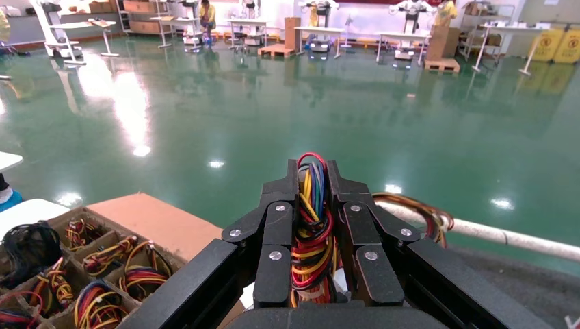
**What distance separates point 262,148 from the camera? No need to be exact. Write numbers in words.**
nine feet

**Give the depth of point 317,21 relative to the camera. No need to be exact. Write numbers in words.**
twenty-two feet

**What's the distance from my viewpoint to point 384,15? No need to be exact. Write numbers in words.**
twenty-two feet

